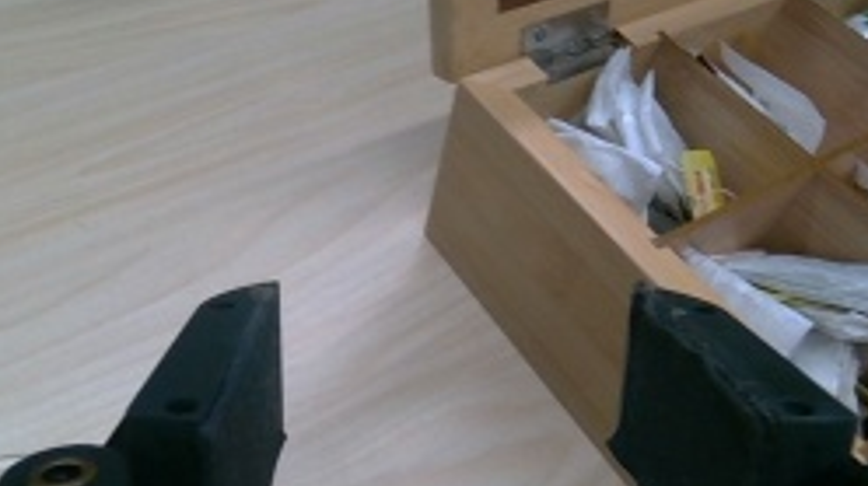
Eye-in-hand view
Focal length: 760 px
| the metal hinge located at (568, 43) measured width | 2.0 cm |
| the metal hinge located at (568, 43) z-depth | 25.2 cm |
